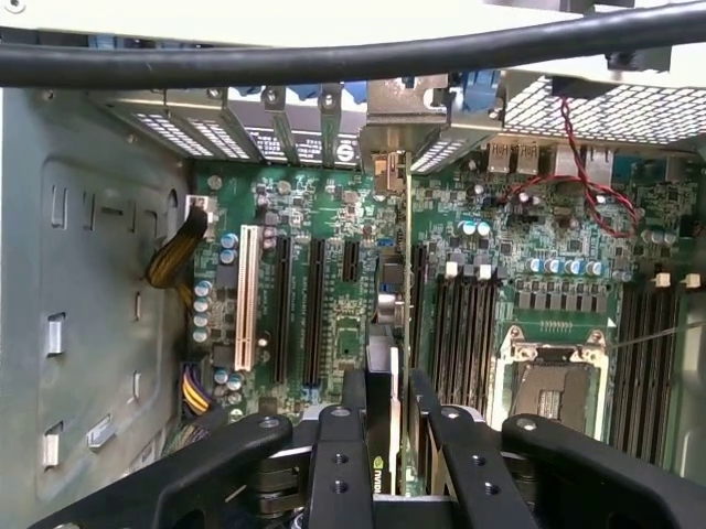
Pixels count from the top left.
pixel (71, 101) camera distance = 6 in
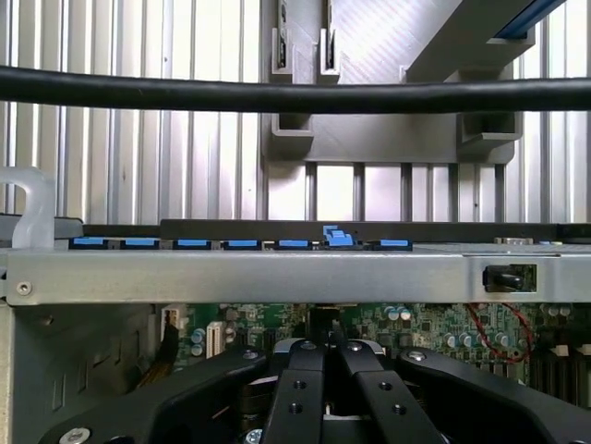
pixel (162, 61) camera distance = 12 in
